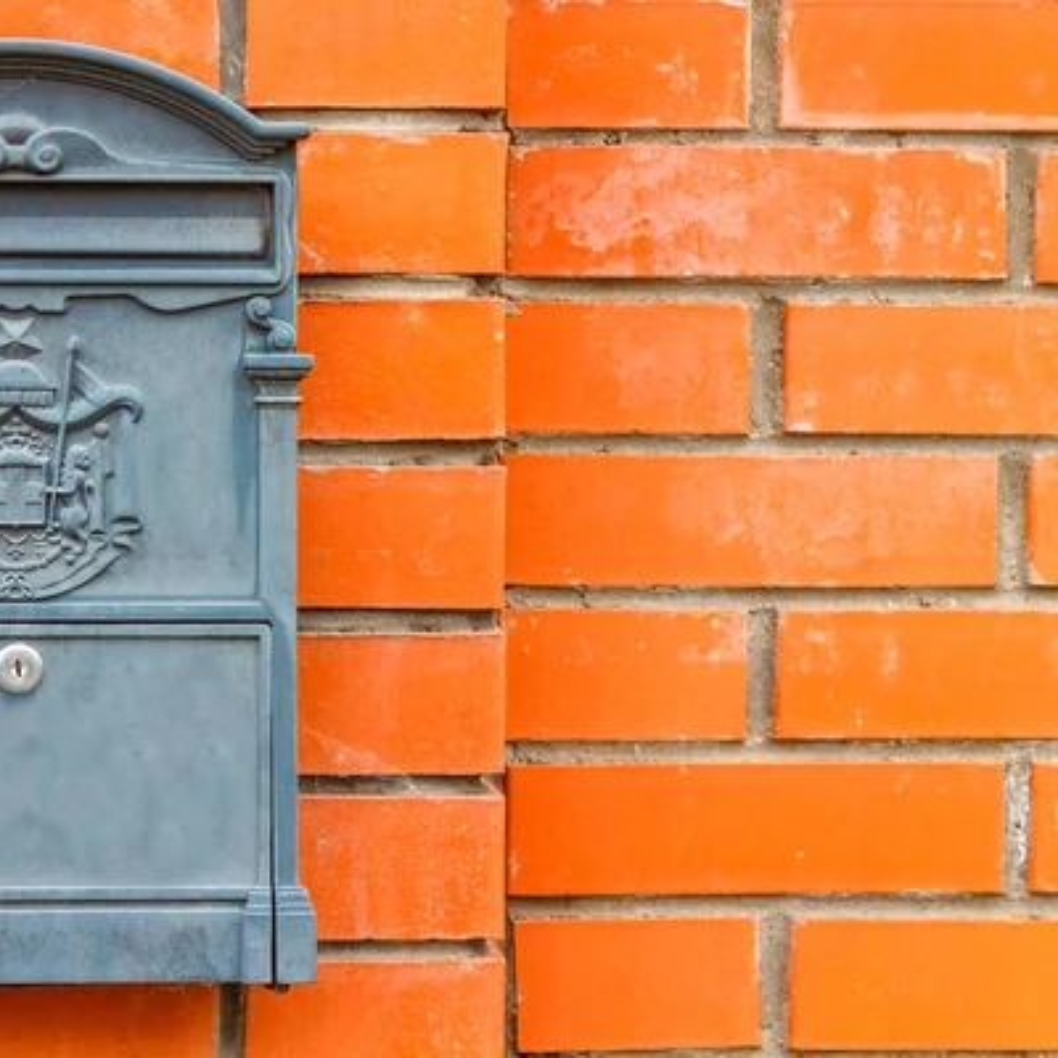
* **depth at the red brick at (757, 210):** 132.1 centimetres
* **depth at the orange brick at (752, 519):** 131.9 centimetres
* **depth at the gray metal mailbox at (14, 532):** 114.2 centimetres
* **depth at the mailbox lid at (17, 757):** 114.9 centimetres
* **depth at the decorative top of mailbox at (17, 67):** 114.8 centimetres
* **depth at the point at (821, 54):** 131.6 centimetres
